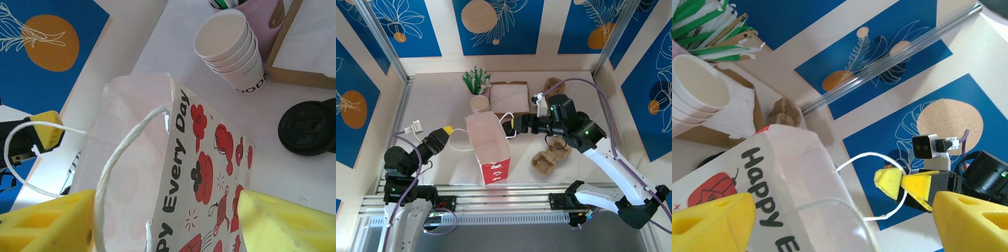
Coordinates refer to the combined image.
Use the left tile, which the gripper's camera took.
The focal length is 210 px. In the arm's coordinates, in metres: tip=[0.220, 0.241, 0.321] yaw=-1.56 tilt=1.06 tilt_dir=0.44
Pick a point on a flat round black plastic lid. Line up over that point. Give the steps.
Flat round black plastic lid: pixel (306, 127)
Spot straight below the gripper: (288, 218)
Gap right in the image ~ 0.057 m
Gap up in the image ~ 0.124 m
Image right, in the arm's axes = (cos(yaw), sin(yaw)) = (cos(-1.56), sin(-1.56)) = (0.011, -1.000)
Image up, in the arm's axes = (-sin(yaw), cos(yaw)) = (1.000, 0.011)
Move = gap right * image right + gap up * image up = 0.057 * (0.011, -1.000) + 0.124 * (1.000, 0.011) = (0.125, -0.056) m
Target = tip + move = (0.220, 0.241) + (0.125, -0.056) = (0.345, 0.185) m
Distance to move = sqrt(0.125**2 + (-0.056)**2) = 0.137 m
Lined up before the move (within 0.02 m)? 0.137 >= 0.02, so no
